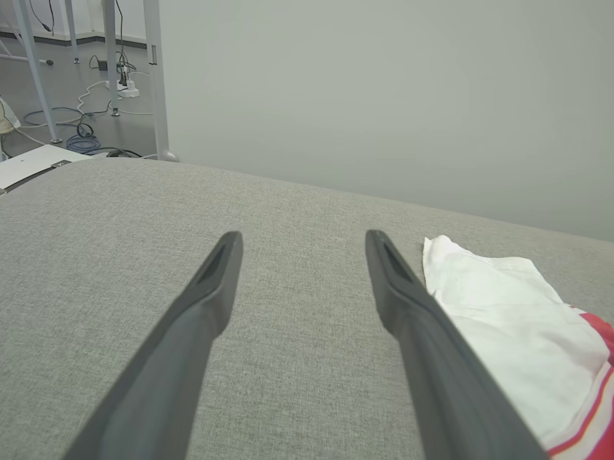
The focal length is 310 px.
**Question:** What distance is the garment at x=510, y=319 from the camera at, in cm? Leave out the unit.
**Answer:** 23.5

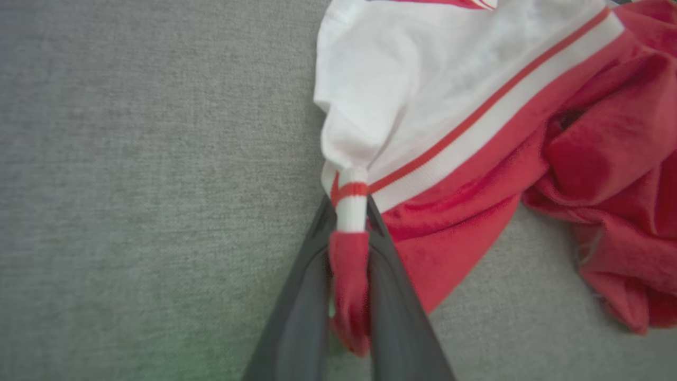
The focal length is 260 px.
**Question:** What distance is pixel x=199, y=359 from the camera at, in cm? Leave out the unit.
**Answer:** 7.4

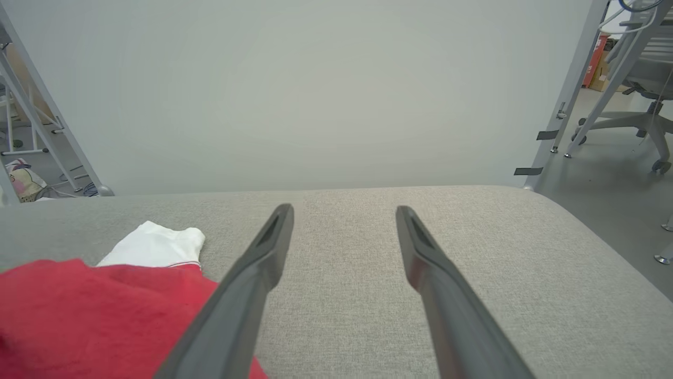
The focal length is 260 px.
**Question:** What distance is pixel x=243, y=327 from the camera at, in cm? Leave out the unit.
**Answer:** 6.3

